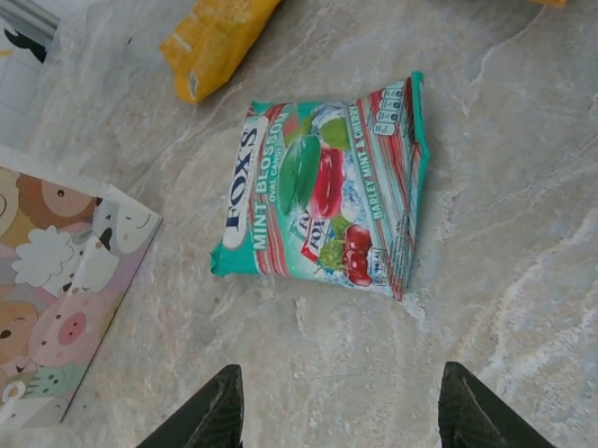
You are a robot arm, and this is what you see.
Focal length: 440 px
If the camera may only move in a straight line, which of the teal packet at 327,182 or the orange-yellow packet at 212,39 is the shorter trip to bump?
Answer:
The teal packet
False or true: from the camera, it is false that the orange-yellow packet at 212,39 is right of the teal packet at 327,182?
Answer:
True
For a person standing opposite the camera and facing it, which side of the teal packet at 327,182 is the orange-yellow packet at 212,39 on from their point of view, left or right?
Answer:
Right
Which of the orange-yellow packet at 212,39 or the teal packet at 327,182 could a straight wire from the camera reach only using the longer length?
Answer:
The orange-yellow packet
